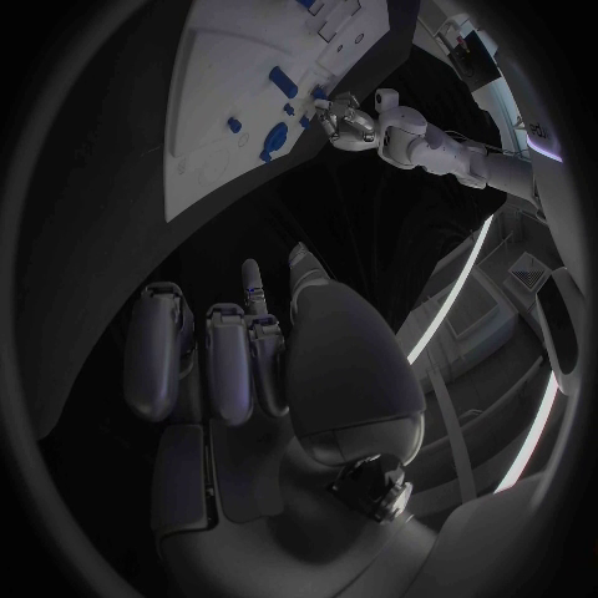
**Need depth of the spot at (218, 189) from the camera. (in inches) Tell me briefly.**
Around 12in.

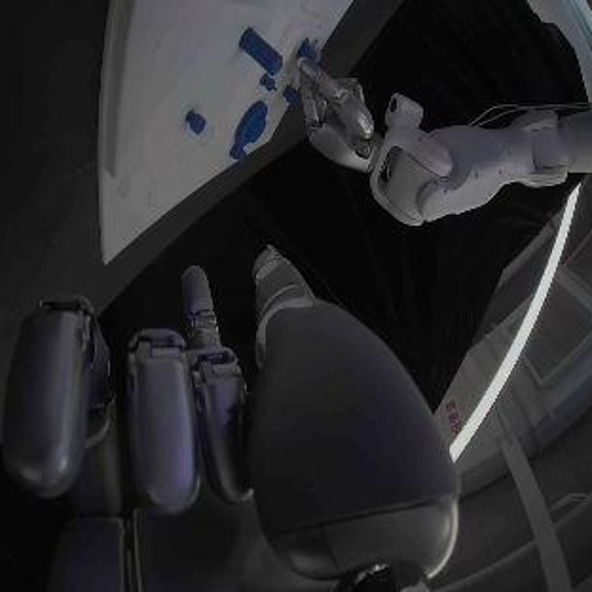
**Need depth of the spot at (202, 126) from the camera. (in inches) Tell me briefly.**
Around 7in.

